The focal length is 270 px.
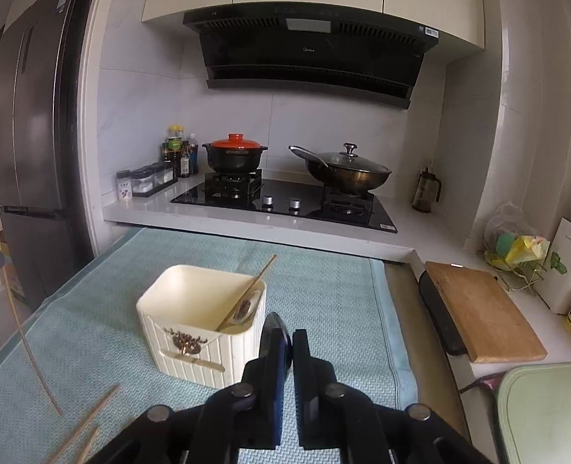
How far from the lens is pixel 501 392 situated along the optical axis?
0.801 feet

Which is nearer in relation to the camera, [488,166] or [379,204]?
[488,166]

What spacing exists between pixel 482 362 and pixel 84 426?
61.7cm

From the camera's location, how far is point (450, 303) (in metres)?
0.448

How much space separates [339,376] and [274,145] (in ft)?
3.548

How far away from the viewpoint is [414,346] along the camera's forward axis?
1.464 feet

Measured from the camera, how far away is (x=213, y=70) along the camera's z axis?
40.27 inches

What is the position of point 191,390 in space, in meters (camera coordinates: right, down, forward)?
(-0.138, 0.227, 0.328)

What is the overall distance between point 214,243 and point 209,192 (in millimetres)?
305

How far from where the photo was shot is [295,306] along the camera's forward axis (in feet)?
1.757

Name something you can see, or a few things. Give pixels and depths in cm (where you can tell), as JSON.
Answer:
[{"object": "red-lidded pot", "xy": [234, 153], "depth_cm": 93.4}, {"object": "wok", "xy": [348, 171], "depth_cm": 83.9}, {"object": "box", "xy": [189, 307], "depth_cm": 40.7}, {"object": "gas hob", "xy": [286, 202], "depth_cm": 95.5}, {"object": "wooden board", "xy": [484, 312], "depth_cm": 42.0}, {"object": "fridge", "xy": [35, 135]}]

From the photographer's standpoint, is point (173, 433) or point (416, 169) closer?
point (173, 433)

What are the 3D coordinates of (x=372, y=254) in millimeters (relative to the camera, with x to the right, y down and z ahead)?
(243, 59, 732)

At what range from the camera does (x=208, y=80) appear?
41.67 inches

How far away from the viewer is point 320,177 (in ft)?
3.029

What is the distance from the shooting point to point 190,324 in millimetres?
408

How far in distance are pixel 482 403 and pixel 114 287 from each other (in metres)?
0.736

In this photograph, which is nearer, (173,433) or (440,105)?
(173,433)
